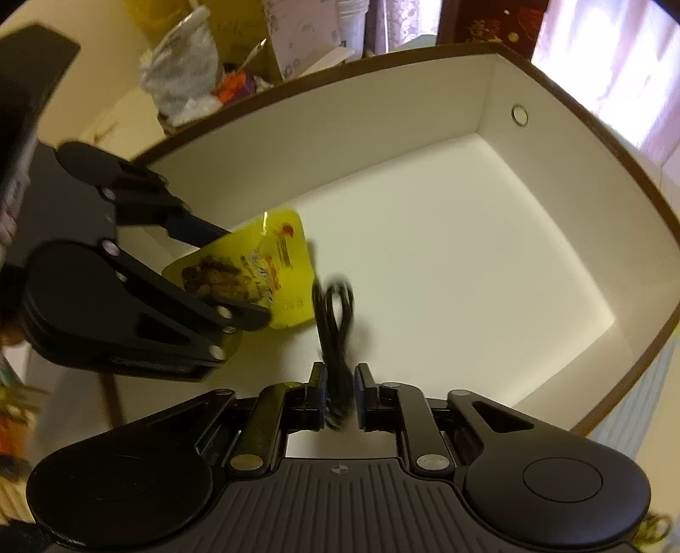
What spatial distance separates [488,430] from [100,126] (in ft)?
4.856

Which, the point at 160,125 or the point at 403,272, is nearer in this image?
the point at 403,272

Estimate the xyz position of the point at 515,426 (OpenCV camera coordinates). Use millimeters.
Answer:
(46, 35, 68)

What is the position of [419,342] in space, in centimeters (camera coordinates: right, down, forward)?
(6.0, 3.5, 22.4)

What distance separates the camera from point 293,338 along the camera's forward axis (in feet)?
0.753

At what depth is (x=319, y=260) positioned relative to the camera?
0.252 m

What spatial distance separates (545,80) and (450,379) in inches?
9.25

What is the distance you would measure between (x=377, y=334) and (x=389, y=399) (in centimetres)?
13.7

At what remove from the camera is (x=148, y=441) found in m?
0.058

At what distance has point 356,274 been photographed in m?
0.246

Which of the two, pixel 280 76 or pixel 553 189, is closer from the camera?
pixel 553 189

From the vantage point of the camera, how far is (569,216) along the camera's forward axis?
21.0 cm

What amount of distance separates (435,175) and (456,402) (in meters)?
0.241

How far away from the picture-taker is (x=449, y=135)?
265 mm

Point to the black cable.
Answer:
(336, 323)

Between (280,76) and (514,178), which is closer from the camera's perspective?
(514,178)

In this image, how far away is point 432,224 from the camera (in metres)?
0.255

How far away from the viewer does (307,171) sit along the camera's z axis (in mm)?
243
